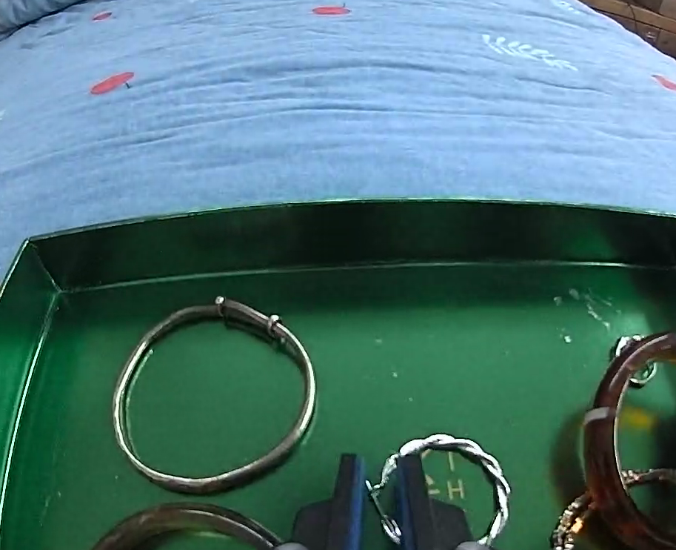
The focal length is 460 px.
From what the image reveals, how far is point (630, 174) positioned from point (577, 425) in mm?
191

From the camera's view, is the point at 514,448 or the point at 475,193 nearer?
the point at 514,448

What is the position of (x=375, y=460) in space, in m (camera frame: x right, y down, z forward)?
(0.011, 0.055, 0.128)

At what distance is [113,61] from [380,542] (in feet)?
1.638

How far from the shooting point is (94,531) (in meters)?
0.113

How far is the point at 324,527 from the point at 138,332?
0.365 feet

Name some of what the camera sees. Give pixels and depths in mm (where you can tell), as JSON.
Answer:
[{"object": "green tray", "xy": [15, 439], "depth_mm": 131}, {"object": "twisted silver hoop", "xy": [464, 483]}]

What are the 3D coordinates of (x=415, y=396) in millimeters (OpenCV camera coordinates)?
(25, 39, 141)

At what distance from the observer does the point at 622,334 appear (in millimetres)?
154

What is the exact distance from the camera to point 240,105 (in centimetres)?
29.1

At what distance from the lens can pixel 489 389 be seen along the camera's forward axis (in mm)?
142

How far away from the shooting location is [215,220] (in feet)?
0.525

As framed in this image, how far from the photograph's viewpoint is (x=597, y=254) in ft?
0.570

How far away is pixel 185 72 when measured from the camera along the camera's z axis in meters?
0.347

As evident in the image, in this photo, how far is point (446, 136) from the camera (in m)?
0.258

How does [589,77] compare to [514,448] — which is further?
[589,77]

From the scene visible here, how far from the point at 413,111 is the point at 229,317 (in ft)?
0.627

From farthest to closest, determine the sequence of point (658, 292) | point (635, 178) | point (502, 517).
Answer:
point (635, 178) → point (658, 292) → point (502, 517)
